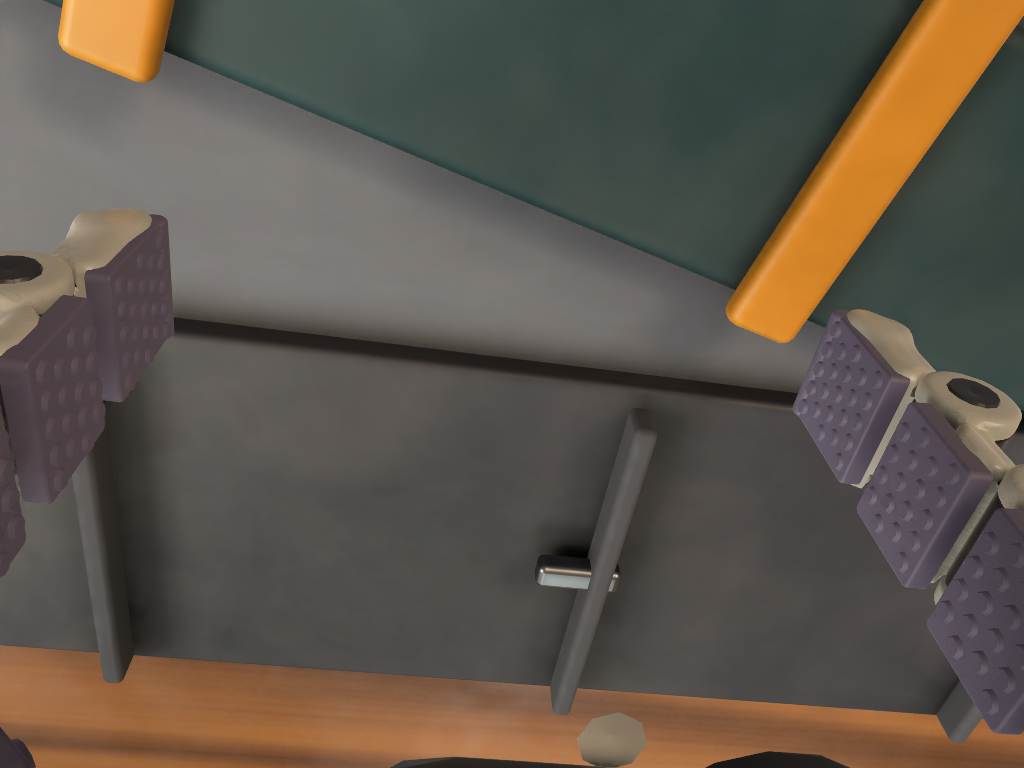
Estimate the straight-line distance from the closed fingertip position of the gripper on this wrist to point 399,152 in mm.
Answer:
59

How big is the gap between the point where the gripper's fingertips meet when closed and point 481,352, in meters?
0.066

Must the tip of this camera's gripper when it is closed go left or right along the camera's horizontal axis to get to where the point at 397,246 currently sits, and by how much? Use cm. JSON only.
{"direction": "left", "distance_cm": 2.6}

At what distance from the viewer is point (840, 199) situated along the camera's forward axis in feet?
0.582

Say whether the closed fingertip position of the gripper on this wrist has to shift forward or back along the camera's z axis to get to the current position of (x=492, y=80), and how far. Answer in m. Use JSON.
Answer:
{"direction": "forward", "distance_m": 0.019}

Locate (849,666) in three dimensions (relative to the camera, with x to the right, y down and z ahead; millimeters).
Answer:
(112, 94, 274)

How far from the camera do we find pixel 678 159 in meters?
0.179

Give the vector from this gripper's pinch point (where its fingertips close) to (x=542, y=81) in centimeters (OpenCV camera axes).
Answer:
(0.7, -5.0, 2.0)

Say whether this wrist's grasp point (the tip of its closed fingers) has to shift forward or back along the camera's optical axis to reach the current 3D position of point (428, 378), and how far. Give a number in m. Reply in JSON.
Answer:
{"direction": "forward", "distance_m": 0.058}

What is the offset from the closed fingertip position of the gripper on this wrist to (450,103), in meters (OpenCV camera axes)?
(-0.012, -0.046, 0.021)

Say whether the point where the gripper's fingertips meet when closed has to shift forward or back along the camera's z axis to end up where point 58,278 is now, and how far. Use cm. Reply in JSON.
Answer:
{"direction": "back", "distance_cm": 3.7}

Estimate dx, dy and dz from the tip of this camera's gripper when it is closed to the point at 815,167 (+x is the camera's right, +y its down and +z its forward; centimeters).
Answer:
(6.7, -3.5, 3.1)

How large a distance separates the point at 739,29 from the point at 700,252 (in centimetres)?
4.8

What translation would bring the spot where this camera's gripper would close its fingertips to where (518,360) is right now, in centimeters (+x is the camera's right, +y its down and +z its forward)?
(0.3, 0.6, 6.4)

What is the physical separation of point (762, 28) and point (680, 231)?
4.4 centimetres

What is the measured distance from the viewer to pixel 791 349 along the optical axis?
0.713ft

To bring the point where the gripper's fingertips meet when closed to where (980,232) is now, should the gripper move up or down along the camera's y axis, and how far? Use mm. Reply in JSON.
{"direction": "up", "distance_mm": 23}

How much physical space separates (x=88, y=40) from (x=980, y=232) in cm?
19.3

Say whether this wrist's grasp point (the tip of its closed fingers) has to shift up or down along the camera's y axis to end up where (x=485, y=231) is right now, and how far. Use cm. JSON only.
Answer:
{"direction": "up", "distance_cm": 2.4}

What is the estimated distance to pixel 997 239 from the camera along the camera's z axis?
7.54 inches
